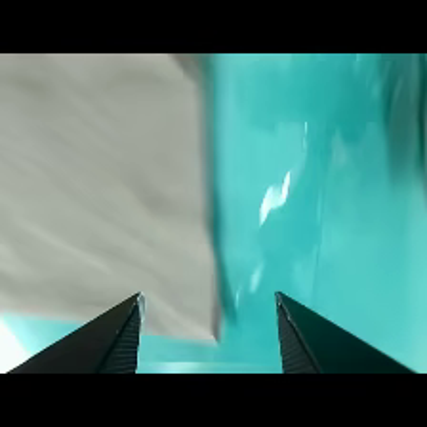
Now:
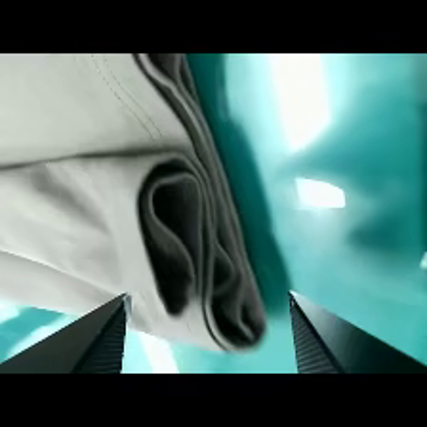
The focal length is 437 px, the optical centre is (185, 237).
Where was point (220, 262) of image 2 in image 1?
out of view
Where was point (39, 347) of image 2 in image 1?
on the gripper
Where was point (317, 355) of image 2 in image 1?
on the gripper
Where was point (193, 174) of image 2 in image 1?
out of view
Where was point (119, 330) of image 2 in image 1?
on the gripper
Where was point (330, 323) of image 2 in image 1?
on the gripper
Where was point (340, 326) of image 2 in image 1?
on the gripper
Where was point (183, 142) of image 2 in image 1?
out of view
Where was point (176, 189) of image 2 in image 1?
out of view
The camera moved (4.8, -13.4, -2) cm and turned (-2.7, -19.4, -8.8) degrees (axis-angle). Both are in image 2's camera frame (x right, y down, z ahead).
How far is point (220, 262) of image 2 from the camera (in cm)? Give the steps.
Match in image 1: out of view, so can't triangulate
Depth by eye ≈ 19.0 cm
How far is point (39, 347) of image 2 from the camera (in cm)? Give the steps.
Match in image 1: it moves with the camera, so can't triangulate
Depth by eye ≈ 12.0 cm
